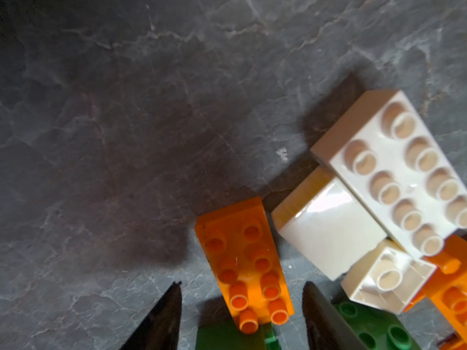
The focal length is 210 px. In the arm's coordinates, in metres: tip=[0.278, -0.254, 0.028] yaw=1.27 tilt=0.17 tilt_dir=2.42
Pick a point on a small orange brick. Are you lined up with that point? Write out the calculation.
Small orange brick: at (245, 264)
Going straight down, the gripper lands at: (241, 285)
Error right in the picture ≈ 0.001 m
Error up in the picture ≈ 0.010 m
Picture right, in the arm's axes = (cos(yaw), sin(yaw)) = (cos(1.27), sin(1.27)) = (0.296, 0.955)
Picture up, in the arm's axes = (-sin(yaw), cos(yaw)) = (-0.955, 0.296)
Move = error right * picture right + error up * picture up = 0.001 * (0.296, 0.955) + 0.010 * (-0.955, 0.296) = (-0.009, 0.004) m
New position = tip + move = (0.278, -0.254) + (-0.009, 0.004) = (0.269, -0.250) m
Distance to move = sqrt((-0.009)^2 + 0.004^2) = 0.010 m
Lined up (within 0.02 m)? 0.010 < 0.02, so yes
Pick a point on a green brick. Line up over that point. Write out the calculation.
Green brick: at (229, 343)
Going straight down, the gripper lands at: (241, 285)
Error right in the picture ≈ -0.007 m
Error up in the picture ≈ -0.036 m
Picture right, in the arm's axes = (cos(yaw), sin(yaw)) = (cos(1.27), sin(1.27)) = (0.296, 0.955)
Picture up, in the arm's axes = (-sin(yaw), cos(yaw)) = (-0.955, 0.296)
Move = error right * picture right + error up * picture up = -0.007 * (0.296, 0.955) + (-0.036) * (-0.955, 0.296) = (0.032, -0.017) m
New position = tip + move = (0.278, -0.254) + (0.032, -0.017) = (0.310, -0.271) m
Distance to move = sqrt(0.032^2 + (-0.017)^2) = 0.036 m
Already lined up (within 0.02 m)? 0.036 >= 0.02, so no
